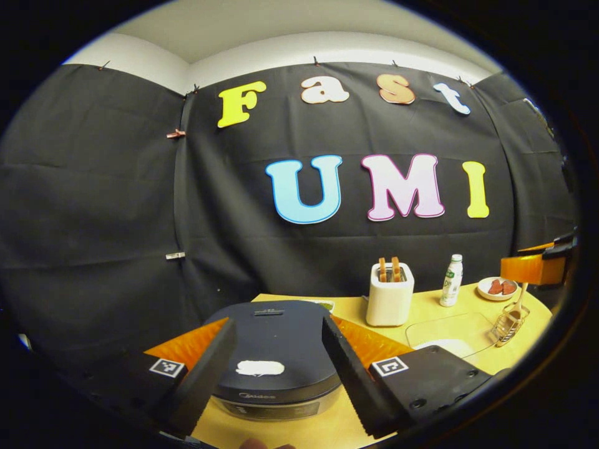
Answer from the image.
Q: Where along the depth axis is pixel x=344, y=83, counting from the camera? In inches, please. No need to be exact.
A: 30
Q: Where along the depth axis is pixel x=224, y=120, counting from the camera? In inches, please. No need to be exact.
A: 34
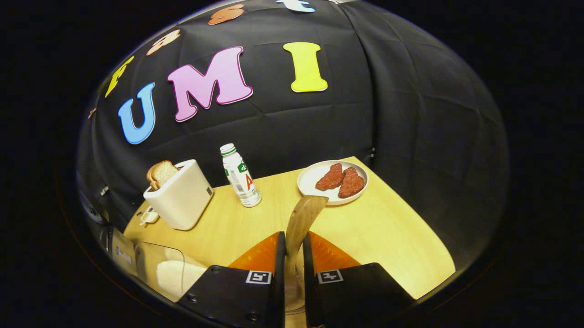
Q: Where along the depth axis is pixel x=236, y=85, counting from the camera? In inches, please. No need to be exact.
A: 19
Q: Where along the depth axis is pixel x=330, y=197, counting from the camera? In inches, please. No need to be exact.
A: 14
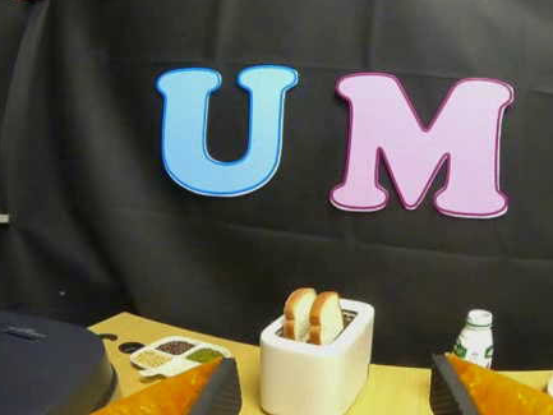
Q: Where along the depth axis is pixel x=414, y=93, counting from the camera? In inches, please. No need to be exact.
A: 31
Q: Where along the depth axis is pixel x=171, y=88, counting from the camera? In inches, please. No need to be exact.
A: 34
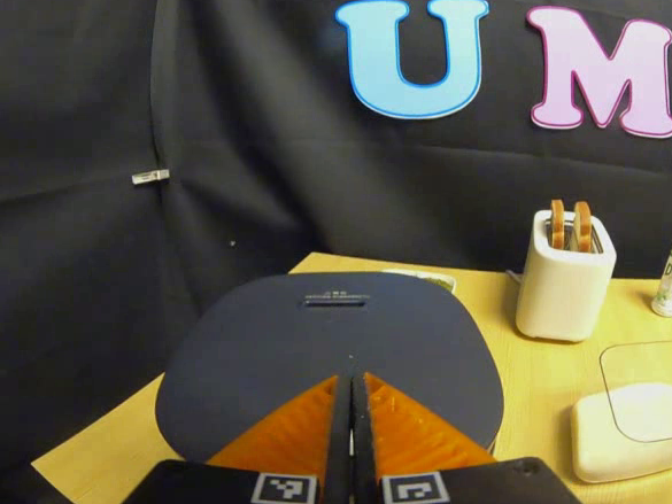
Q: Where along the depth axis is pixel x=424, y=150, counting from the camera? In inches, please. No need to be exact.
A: 29
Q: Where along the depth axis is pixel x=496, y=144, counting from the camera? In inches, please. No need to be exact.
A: 27
